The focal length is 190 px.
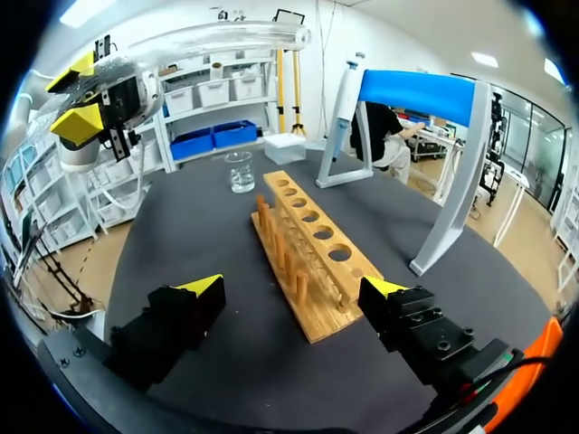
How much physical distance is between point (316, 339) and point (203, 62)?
2.040 m

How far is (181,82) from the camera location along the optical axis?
4.795ft

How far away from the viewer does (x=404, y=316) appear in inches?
2.29

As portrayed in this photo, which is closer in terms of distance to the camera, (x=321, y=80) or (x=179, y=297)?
(x=179, y=297)

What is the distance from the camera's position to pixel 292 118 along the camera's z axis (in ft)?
7.502

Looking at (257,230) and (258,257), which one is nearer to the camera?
(258,257)

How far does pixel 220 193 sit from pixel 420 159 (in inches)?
138.30

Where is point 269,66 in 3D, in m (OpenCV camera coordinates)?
(-0.267, -1.606, 1.668)

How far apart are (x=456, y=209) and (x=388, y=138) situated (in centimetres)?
161.4

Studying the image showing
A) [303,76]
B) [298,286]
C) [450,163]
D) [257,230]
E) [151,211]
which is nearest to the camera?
[298,286]

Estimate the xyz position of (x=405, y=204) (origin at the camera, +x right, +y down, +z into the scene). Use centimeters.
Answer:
(24.4, -1.3, 36.4)

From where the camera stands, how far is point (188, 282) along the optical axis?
235 mm

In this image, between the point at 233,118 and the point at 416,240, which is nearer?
the point at 416,240

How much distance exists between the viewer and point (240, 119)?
2.091 metres

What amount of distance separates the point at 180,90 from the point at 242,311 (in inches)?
72.45

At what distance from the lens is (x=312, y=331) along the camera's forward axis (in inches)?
6.57

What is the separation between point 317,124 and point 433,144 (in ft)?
7.513

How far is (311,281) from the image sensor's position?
0.722 ft

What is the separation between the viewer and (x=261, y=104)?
2.081 m

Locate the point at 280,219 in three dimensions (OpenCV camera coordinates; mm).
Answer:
(-23, 14, 327)

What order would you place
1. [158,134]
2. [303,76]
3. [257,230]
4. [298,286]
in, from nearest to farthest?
1. [298,286]
2. [257,230]
3. [158,134]
4. [303,76]

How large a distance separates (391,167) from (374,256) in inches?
64.12

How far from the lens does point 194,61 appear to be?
118.1cm
